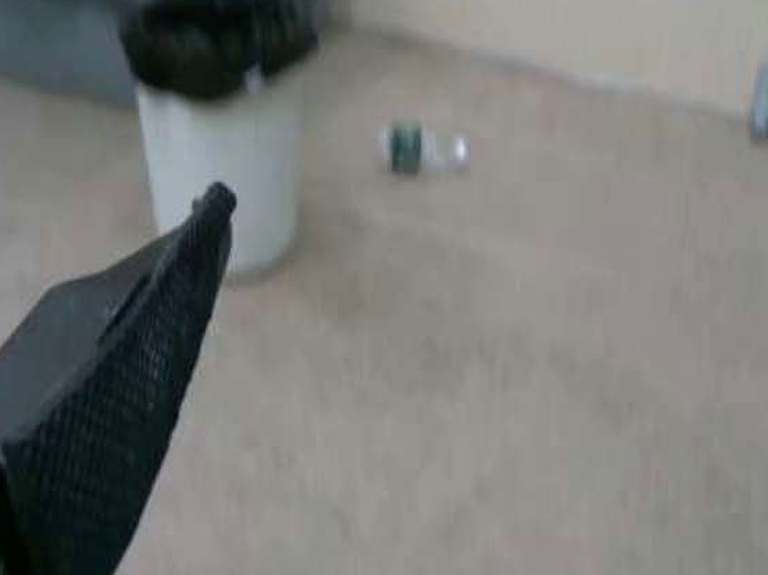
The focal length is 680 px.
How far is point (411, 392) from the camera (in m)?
0.81
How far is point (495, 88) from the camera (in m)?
1.70
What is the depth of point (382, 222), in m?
1.12
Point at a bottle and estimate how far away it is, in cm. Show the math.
Location: (412, 149)
Edge pixels: (381, 147), (468, 147)
Apparent size = 468 − 381 = 87 px
Real size ≈ 17.0 cm
Depth = focal length × real size / apparent size = 680 × 17.0 / 87 = 132.9 cm
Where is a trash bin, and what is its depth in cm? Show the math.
Location: (219, 90)
Edge pixels: (141, 124), (298, 140)
Apparent size = √((298 − 141)² + (140 − 124)²) = 158 px
Real size ≈ 20.1 cm
Depth = focal length × real size / apparent size = 680 × 20.1 / 158 = 86.5 cm
